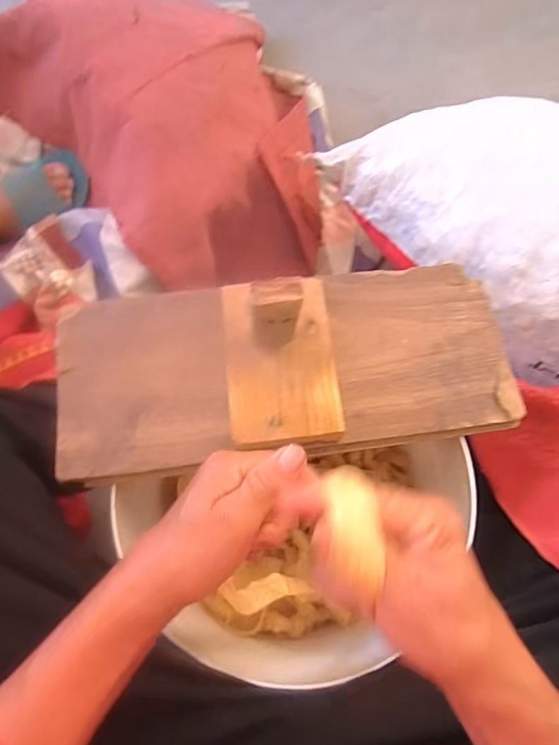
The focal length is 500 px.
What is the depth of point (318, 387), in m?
0.41
